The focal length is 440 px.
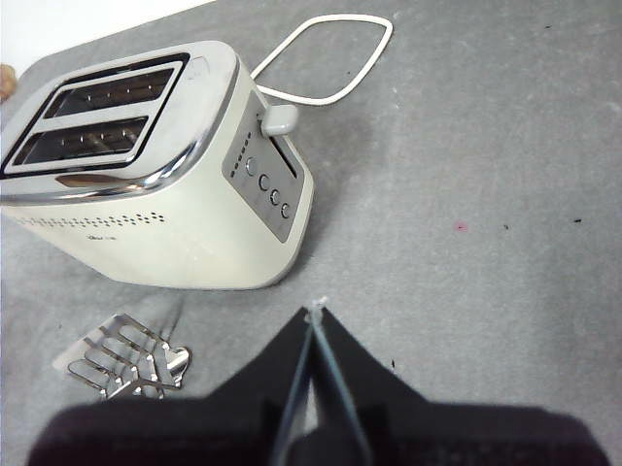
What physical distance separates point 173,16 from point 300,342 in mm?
872

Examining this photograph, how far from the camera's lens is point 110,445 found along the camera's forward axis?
0.053 m

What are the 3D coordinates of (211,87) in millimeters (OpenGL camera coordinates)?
(-77, 103, -315)

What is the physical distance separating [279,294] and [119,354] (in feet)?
0.594

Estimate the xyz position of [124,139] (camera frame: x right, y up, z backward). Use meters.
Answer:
(-0.156, 0.074, -0.354)

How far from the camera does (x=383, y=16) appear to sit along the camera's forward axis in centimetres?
58.3

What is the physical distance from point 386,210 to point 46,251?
0.467 metres

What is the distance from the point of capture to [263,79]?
61.0 cm

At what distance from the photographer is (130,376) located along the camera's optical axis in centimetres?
43.1

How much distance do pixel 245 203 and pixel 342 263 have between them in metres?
0.121

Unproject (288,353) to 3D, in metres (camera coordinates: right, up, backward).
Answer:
(-0.007, -0.027, -0.097)

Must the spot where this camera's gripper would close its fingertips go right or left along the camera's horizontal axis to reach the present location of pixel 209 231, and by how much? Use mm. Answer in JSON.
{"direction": "left", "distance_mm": 84}

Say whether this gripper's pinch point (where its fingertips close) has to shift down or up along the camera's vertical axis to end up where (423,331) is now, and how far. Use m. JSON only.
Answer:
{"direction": "down", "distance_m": 0.051}

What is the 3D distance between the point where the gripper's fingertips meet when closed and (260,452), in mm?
66

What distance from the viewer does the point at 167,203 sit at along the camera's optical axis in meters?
0.302

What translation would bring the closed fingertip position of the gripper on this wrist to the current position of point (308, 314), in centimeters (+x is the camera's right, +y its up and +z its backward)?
(-0.4, 0.6, -0.2)

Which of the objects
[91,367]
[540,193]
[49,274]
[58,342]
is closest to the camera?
[540,193]

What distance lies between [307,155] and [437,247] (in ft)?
0.637

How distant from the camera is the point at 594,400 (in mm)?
289

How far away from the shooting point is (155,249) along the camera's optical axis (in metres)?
0.364

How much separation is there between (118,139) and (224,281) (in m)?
0.149

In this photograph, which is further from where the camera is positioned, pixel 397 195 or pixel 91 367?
pixel 91 367

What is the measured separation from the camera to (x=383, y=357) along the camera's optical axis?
354 mm

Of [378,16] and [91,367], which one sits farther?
[378,16]

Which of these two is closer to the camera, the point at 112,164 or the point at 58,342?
the point at 112,164

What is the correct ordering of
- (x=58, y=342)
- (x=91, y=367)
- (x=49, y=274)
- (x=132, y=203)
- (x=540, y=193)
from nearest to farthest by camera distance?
(x=132, y=203)
(x=540, y=193)
(x=91, y=367)
(x=58, y=342)
(x=49, y=274)

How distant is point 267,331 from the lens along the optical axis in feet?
1.330
